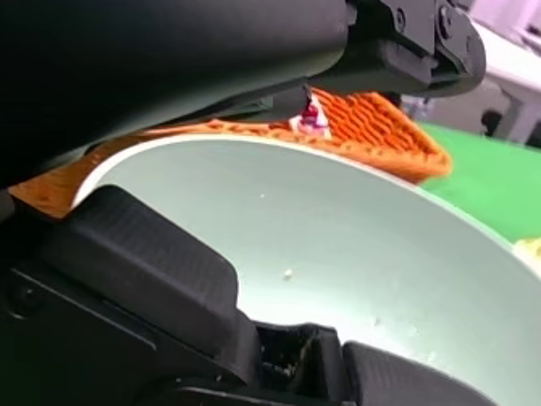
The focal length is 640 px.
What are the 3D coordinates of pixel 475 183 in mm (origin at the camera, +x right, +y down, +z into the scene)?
(207, -20, 622)

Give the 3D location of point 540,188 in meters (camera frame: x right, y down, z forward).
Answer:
(0.308, -0.017, 0.692)

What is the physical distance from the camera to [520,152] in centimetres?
79.2

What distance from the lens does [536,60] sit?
56.97 inches

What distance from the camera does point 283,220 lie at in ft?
0.875

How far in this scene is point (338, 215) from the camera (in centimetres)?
27.4

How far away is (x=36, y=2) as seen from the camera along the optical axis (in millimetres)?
53

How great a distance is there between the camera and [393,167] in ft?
1.203

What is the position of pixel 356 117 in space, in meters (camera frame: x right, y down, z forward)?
(0.066, -0.065, 0.486)

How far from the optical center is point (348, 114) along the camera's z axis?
1.614 feet

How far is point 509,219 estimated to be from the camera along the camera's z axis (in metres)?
0.568

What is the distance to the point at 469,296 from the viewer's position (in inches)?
8.94
